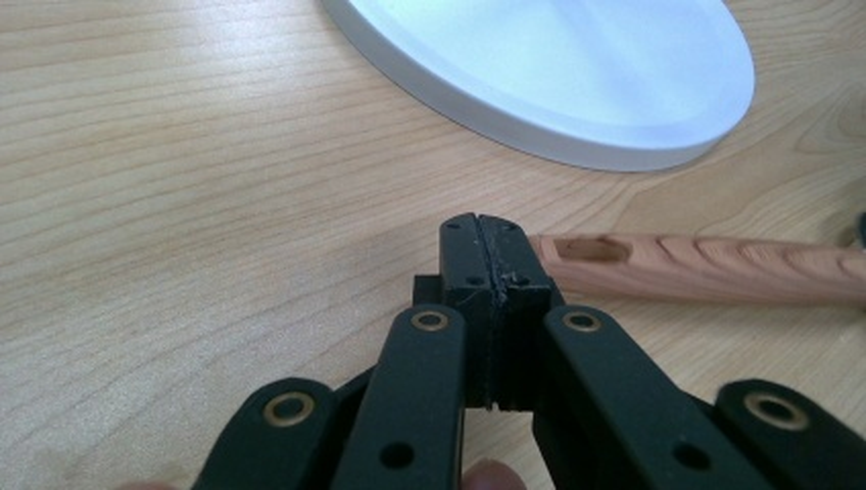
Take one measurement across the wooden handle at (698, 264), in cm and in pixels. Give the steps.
Physical size ≈ 1.8 cm
Edges: (697, 301), (699, 237)
Size in pixels = √((699 - 697)² + (301 - 237)²) = 64 px
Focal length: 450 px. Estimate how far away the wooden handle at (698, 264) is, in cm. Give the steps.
Depth = focal length × physical size / size in pixels = 450 × 1.8 / 64 = 12.7 cm
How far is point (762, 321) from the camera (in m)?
0.14
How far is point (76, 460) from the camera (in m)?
0.08
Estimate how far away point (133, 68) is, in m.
0.12
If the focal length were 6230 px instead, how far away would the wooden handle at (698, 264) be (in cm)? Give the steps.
Depth = focal length × physical size / size in pixels = 6230 × 1.8 / 64 = 175.2 cm
